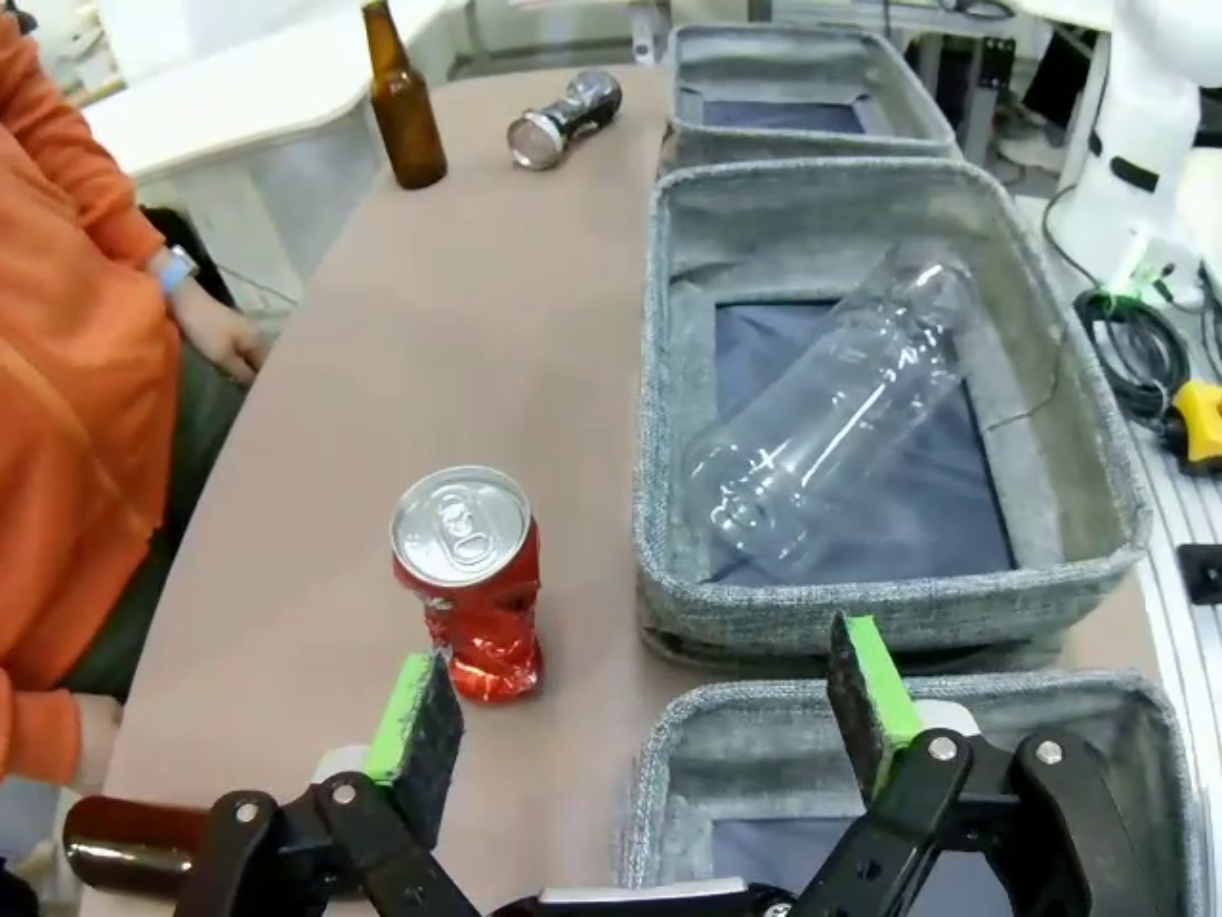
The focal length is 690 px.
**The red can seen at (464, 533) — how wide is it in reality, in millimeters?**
About 49 mm.

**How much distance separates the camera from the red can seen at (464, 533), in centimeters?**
About 24.0 cm.

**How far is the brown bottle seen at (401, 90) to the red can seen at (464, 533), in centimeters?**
About 47.5 cm.

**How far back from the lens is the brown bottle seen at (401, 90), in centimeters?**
About 52.6 cm.

